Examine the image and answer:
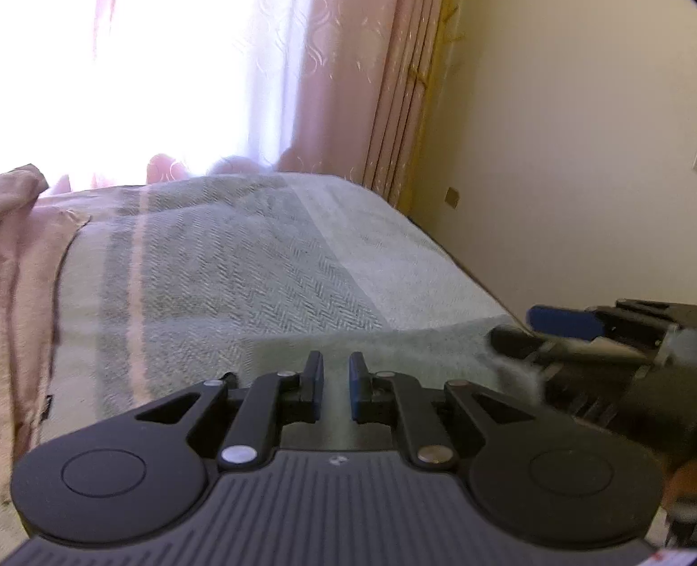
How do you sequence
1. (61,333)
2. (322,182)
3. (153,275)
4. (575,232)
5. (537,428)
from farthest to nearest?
1. (575,232)
2. (322,182)
3. (153,275)
4. (61,333)
5. (537,428)

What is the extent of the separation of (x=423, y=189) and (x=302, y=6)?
3.567 ft

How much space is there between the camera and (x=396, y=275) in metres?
0.515

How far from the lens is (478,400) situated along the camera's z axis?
3.35 inches

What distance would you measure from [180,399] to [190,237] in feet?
1.604

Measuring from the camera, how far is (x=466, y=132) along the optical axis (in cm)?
136.3

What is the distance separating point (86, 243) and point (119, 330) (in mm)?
233

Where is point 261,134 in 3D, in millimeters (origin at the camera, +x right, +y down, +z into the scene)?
(-329, -570, 1169)

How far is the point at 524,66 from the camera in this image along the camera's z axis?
0.984m

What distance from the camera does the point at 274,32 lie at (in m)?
0.936

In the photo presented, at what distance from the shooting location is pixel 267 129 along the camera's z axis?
1168 mm

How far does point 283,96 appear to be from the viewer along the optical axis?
1112 mm

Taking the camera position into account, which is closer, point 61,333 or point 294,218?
point 61,333

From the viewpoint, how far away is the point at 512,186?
4.021 ft

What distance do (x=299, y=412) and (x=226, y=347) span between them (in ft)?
0.982

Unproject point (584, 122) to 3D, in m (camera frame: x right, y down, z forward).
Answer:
(0.828, -0.564, 0.861)

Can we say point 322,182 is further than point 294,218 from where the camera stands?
Yes

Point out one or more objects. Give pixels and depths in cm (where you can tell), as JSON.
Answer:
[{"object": "green herringbone blanket", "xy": [239, 272], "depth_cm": 46.5}, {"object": "wall", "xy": [571, 150], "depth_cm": 94.5}, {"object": "green folded garment", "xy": [392, 352]}]
